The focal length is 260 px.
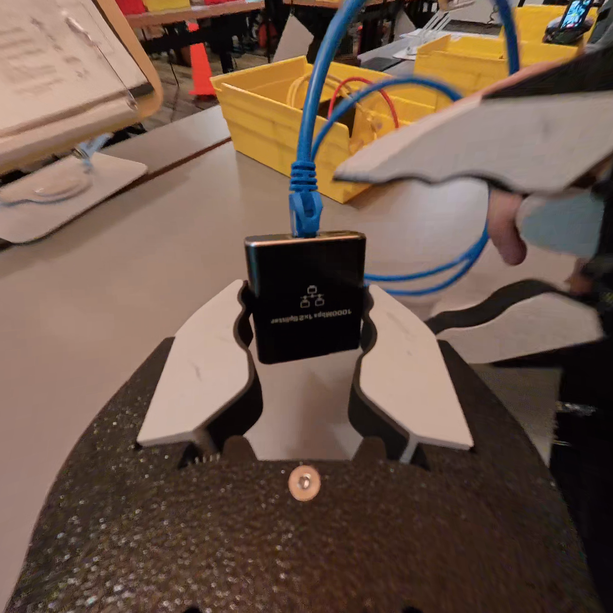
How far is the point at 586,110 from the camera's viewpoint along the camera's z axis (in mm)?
79

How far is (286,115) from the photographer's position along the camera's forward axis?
0.339m

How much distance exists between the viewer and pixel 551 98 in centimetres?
8.0

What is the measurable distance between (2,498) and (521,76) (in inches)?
13.94

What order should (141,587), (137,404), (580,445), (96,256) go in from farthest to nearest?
(96,256) → (580,445) → (137,404) → (141,587)

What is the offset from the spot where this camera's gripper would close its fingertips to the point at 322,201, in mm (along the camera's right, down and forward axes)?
(25, -145, 239)

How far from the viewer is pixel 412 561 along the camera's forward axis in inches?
1.58

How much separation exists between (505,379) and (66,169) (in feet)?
2.225

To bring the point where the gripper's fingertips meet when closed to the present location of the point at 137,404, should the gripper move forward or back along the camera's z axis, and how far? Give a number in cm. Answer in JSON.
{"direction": "back", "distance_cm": 7.6}

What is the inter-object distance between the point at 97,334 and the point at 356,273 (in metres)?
0.267

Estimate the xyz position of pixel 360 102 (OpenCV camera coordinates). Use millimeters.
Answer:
(96, -360, 453)

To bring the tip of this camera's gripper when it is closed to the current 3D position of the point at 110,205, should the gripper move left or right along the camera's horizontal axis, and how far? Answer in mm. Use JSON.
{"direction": "left", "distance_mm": 291}

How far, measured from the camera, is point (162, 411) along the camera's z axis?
0.066 metres

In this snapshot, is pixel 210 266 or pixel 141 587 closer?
pixel 141 587

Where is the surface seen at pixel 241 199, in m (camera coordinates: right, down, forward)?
(-0.098, -0.161, 0.389)

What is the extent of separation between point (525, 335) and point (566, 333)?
1.3 centimetres

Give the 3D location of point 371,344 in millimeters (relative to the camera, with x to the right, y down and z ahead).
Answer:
(23, 13, 92)

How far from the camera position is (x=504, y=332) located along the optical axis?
0.372 feet

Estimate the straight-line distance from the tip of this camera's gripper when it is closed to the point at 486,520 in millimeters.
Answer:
114

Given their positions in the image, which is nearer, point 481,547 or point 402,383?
point 481,547

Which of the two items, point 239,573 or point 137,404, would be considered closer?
point 239,573

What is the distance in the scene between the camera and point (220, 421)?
0.211 feet

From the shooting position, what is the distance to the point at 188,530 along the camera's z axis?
43mm

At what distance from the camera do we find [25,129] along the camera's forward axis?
0.896ft

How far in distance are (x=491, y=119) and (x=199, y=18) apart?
89.02 inches

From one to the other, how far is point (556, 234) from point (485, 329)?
55 mm

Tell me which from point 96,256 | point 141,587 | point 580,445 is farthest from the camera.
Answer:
point 96,256
